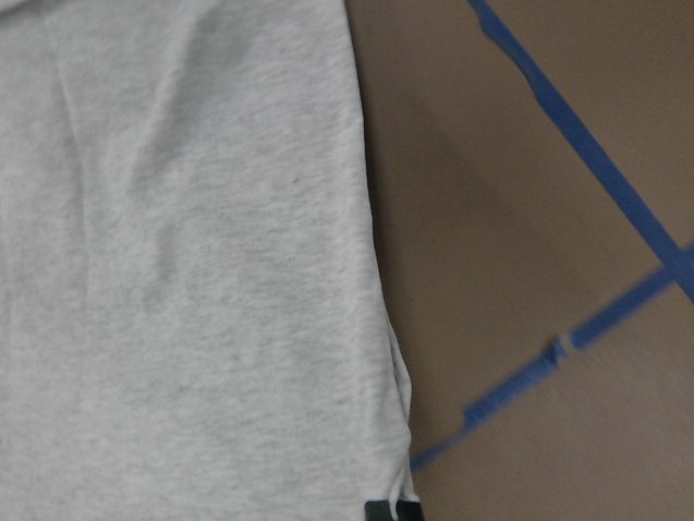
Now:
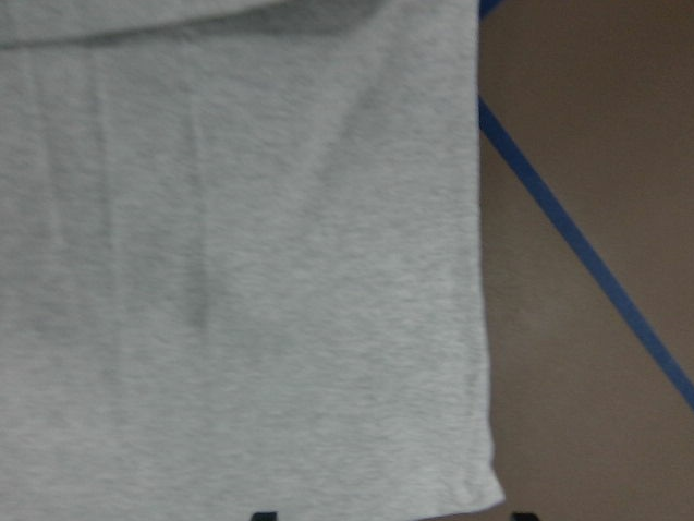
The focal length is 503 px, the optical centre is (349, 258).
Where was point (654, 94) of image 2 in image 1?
out of view
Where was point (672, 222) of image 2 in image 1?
out of view
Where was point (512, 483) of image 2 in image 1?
out of view
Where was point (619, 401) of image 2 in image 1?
out of view
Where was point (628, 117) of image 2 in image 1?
out of view
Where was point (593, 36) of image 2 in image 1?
out of view
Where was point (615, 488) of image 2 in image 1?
out of view
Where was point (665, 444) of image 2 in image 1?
out of view
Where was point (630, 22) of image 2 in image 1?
out of view
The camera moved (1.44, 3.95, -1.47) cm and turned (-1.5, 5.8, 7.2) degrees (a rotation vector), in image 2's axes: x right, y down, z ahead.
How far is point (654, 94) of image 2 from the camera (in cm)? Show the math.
In image 1: out of view, so can't triangulate
Estimated depth: about 26.4 cm
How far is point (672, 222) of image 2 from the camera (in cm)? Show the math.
In image 1: out of view, so can't triangulate
Estimated depth: about 27.4 cm
